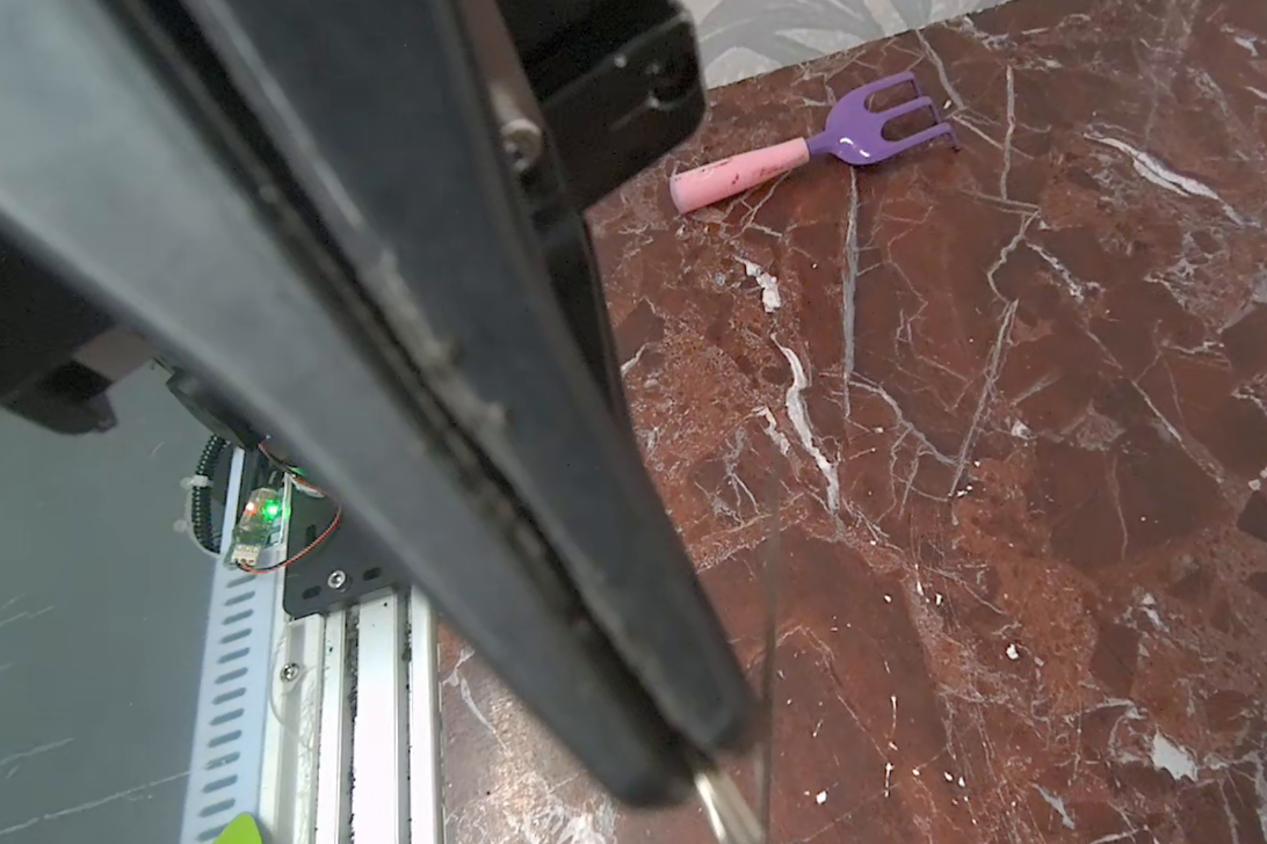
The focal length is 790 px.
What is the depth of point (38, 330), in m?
0.089
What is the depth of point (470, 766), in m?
0.393
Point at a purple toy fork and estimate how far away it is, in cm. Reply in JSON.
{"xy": [849, 139], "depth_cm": 56.8}
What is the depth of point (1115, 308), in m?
0.485
